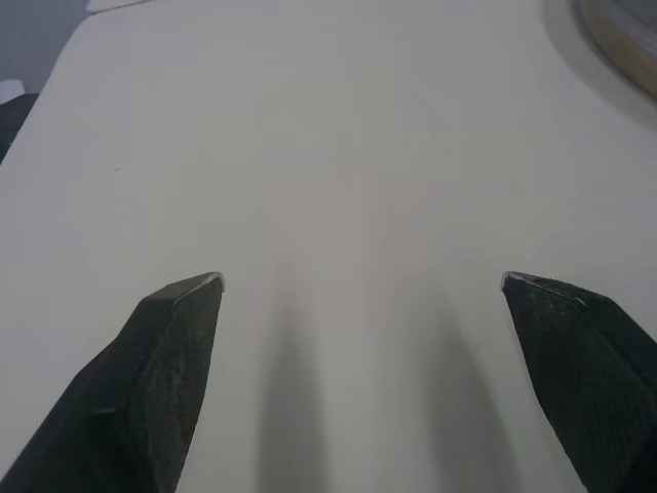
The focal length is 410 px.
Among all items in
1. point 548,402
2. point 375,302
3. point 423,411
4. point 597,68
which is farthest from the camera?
point 597,68

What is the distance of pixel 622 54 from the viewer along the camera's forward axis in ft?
0.569

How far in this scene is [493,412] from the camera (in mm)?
106

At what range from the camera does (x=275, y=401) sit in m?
0.117

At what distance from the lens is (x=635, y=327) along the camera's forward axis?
0.217 ft

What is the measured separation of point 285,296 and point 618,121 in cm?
14.1

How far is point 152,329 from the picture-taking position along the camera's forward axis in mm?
67

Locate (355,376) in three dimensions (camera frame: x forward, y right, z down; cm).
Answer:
(11.7, 0.7, 3.8)

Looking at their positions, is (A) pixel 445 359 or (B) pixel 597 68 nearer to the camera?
(A) pixel 445 359

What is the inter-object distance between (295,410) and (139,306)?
0.059 m

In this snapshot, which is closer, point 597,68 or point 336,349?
point 336,349

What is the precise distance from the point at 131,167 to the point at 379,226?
12.0 cm

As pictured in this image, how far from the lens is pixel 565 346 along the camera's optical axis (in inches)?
2.99

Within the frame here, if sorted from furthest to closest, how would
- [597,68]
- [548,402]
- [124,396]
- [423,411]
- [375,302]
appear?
[597,68], [375,302], [423,411], [548,402], [124,396]

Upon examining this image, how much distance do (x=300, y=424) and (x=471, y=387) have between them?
48 mm

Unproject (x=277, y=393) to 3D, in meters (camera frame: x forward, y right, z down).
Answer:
(0.118, -0.015, 0.043)

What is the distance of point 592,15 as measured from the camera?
193mm

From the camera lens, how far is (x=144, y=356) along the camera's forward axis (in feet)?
0.203

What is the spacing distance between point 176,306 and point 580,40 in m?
0.210

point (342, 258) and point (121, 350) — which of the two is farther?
point (342, 258)

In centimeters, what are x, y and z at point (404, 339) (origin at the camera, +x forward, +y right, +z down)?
(12.1, 2.2, 2.8)

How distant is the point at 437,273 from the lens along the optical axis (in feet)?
0.427

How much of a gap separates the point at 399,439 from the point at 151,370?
0.071 meters
